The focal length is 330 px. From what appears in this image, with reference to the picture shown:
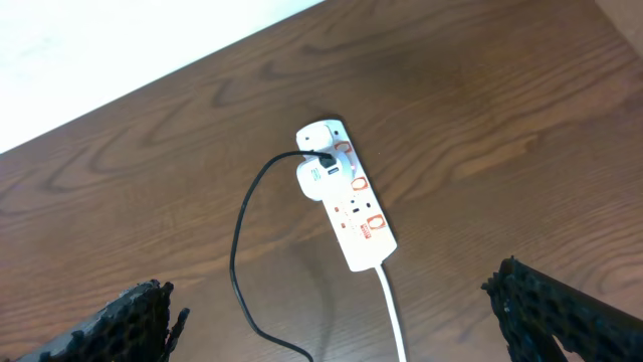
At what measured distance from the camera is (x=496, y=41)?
459 mm

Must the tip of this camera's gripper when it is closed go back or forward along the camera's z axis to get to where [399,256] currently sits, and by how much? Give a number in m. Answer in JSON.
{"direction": "forward", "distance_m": 0.325}

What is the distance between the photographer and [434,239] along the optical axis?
41.6 cm

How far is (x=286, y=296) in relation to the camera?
1.430ft

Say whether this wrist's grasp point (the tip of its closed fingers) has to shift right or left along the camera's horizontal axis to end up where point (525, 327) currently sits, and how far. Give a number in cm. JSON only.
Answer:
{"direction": "right", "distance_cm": 4.7}

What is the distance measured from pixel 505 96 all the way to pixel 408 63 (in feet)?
0.46

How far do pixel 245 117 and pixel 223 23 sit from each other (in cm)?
15.0

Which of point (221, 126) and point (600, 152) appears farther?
point (221, 126)

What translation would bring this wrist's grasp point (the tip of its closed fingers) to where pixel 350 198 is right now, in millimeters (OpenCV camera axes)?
(41, -10, 331)

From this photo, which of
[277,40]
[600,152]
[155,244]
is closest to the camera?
[600,152]

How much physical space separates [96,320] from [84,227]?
56.5 centimetres

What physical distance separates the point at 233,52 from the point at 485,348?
0.56 metres

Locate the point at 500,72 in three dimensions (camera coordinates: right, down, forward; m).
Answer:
(0.252, -0.147, 0.448)

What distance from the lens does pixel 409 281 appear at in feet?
1.34

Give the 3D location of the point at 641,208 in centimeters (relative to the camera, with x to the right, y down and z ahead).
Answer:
(37.6, 3.4, 37.7)

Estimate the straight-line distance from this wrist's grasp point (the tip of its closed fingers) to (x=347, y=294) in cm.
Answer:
34.7

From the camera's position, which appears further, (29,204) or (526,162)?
(29,204)

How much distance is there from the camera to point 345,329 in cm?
41.2

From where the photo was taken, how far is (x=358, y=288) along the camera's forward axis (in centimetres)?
42.0

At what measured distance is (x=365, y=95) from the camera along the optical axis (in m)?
0.48

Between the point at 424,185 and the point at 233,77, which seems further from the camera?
the point at 233,77

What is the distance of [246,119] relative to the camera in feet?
1.68

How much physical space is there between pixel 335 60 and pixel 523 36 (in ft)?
0.88

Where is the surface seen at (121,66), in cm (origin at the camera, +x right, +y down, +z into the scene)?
(-31.8, -18.1, 52.0)

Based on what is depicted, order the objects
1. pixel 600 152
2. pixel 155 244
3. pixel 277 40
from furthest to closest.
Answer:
pixel 277 40 > pixel 155 244 > pixel 600 152

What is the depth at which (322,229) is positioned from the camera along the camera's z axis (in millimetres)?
447

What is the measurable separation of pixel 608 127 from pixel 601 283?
0.19 metres
